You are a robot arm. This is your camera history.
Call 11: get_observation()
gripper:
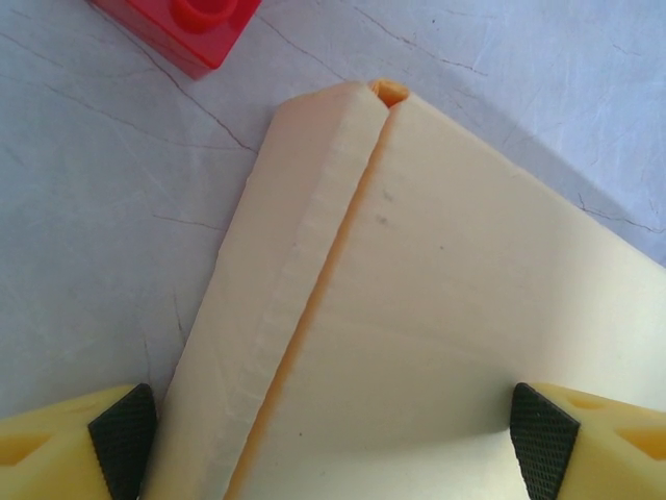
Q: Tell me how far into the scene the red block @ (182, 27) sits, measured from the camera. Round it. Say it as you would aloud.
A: six centimetres
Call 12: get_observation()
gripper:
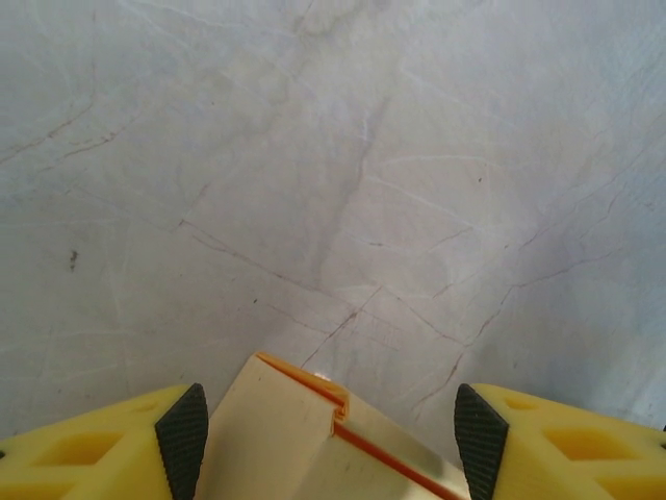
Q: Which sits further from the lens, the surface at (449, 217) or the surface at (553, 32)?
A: the surface at (553, 32)
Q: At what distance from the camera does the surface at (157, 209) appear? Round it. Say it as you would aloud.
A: nine centimetres
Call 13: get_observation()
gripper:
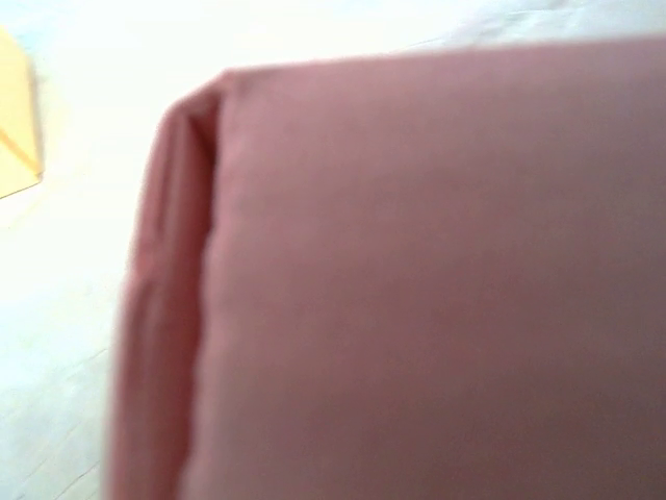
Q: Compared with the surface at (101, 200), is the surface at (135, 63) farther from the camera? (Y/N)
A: Y
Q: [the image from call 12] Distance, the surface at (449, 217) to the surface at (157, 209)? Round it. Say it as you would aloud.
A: ten centimetres
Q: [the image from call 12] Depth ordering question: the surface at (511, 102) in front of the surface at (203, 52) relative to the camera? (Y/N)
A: N
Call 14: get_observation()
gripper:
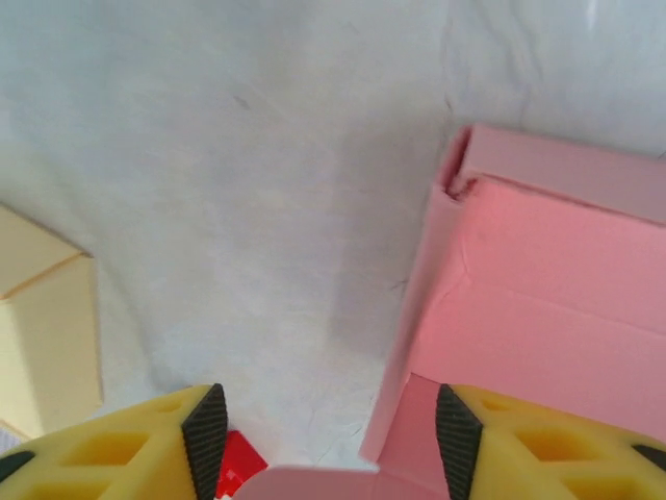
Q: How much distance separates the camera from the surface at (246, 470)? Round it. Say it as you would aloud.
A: twenty-three centimetres
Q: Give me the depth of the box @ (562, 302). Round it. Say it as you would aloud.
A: twelve centimetres
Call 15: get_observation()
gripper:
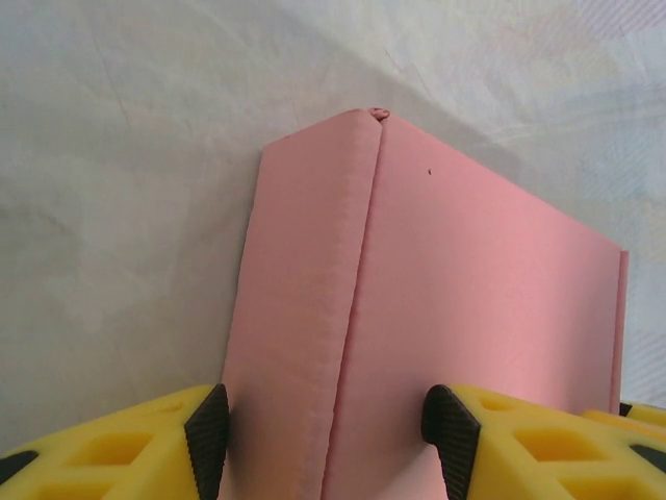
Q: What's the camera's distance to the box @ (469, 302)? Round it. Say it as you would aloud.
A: ten centimetres
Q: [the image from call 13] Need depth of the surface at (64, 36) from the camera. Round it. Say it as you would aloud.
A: twenty-five centimetres
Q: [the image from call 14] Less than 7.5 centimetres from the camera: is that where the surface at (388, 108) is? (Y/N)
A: N
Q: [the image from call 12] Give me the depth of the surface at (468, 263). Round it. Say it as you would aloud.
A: fifteen centimetres
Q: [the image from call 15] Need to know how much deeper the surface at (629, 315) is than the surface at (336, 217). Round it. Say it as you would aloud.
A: twenty-two centimetres
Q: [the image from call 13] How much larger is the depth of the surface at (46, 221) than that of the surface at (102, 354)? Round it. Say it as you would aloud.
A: four centimetres
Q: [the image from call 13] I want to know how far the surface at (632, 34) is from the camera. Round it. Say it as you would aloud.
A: eighteen centimetres
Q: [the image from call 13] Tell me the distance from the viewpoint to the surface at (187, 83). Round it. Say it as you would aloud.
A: twenty-one centimetres
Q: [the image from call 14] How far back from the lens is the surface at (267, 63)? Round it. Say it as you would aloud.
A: twelve centimetres
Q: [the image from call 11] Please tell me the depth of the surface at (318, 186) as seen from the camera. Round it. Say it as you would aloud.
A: six centimetres
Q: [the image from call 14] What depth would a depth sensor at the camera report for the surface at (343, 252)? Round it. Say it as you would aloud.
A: fifteen centimetres
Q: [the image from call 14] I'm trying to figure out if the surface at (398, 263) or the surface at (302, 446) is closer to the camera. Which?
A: the surface at (398, 263)
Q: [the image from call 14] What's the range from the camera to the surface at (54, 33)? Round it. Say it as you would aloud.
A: fifteen centimetres
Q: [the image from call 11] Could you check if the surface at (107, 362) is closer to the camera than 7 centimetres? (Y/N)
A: N
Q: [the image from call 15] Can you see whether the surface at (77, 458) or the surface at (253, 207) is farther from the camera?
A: the surface at (253, 207)
